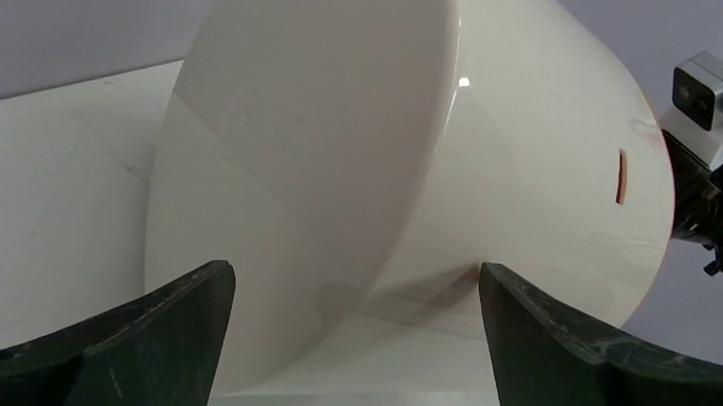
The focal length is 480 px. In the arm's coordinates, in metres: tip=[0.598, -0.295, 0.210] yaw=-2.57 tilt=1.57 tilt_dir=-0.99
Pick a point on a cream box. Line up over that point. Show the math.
Cream box: at (393, 140)
Going straight down, the gripper lands at: (354, 272)
Error right in the picture ≈ -0.017 m (measured parallel to the ground, though from here the point appears right of the landing spot)
Error up in the picture ≈ 0.018 m
Picture right, in the arm's axes = (cos(yaw), sin(yaw)) = (cos(-2.57), sin(-2.57)) = (-0.841, -0.541)
Picture up, in the arm's axes = (-sin(yaw), cos(yaw)) = (0.541, -0.841)
Move = error right * picture right + error up * picture up = -0.017 * (-0.841, -0.541) + 0.018 * (0.541, -0.841) = (0.024, -0.006) m
Target = tip + move = (0.598, -0.295) + (0.024, -0.006) = (0.622, -0.301) m
Distance to move = sqrt(0.024^2 + (-0.006)^2) = 0.025 m
Lined up before the move (within 0.02 m)? 0.025 >= 0.02, so no
